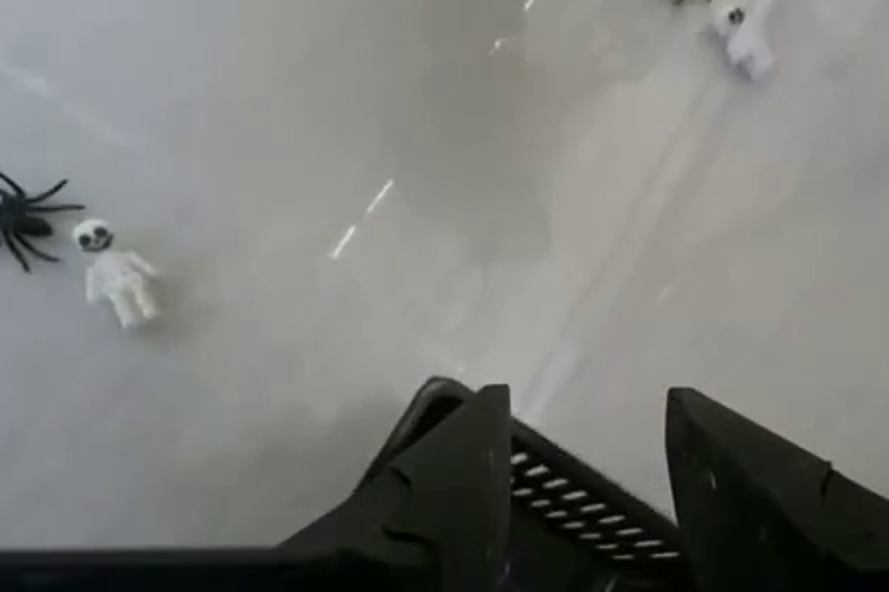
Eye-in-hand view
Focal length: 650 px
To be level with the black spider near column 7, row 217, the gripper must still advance 9.2 centimeters.
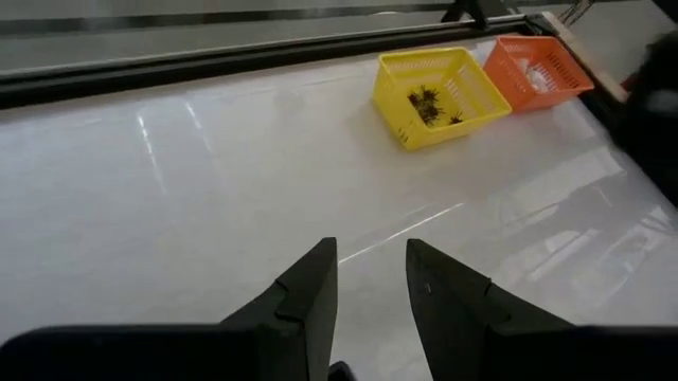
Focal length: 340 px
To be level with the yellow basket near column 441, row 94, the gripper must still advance 40.2 centimeters.
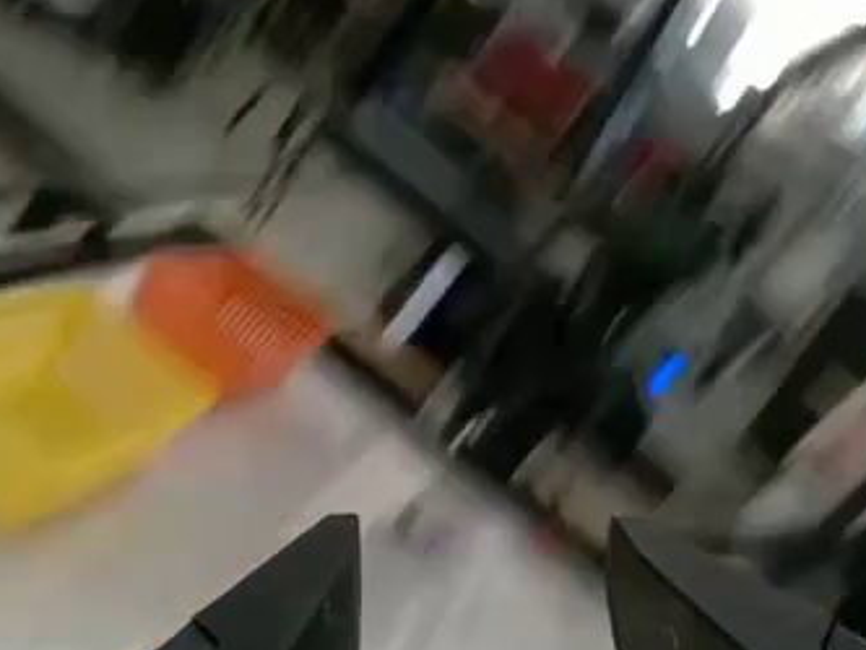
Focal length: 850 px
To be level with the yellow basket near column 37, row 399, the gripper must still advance 36.3 centimeters.
